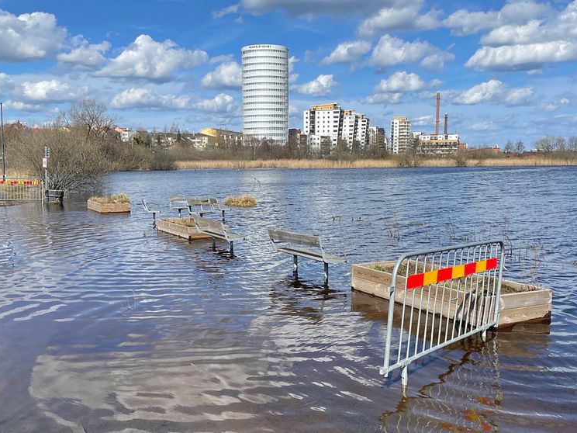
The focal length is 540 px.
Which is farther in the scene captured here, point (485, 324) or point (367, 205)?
point (367, 205)

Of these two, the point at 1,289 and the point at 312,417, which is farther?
the point at 1,289

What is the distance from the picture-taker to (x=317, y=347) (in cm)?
740

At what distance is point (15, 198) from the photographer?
3089 centimetres

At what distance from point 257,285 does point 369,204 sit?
21.3 meters

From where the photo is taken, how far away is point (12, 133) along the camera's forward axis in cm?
6119

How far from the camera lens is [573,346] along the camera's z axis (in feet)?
25.5

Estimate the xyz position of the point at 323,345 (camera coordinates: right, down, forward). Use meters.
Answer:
(0.47, 1.78, 7.47)

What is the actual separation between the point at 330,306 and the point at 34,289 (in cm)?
563

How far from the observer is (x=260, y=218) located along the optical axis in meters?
24.2

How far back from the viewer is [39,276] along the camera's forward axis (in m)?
11.3

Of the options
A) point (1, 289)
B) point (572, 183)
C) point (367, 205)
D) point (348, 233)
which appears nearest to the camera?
point (1, 289)

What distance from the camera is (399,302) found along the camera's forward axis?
9314mm

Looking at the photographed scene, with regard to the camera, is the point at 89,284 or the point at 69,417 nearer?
the point at 69,417

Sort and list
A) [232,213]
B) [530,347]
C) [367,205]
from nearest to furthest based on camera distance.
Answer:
[530,347] < [232,213] < [367,205]

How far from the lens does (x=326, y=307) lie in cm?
949

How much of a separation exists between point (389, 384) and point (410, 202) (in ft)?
91.9

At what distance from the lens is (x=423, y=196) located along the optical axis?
3778cm

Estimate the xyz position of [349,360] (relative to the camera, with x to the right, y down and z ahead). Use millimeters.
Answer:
(776, 1836, 6932)

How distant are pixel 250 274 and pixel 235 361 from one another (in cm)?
522

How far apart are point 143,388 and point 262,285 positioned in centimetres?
511

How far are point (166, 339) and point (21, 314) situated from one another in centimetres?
279

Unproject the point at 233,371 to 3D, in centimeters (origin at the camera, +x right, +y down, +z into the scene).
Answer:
(-67, 186, 651)
